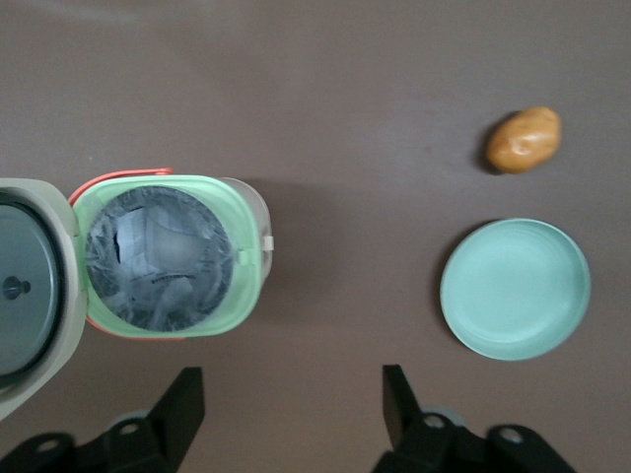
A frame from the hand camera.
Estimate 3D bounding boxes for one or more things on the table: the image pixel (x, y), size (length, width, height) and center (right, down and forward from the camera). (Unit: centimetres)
brown potato: [532, 135], [8.8, 6.4, 5.4], [25.5, -11.9, 47.3] cm
turquoise plate: [514, 289], [19.5, 19.4, 2.2], [27.1, 7.4, 51.8] cm

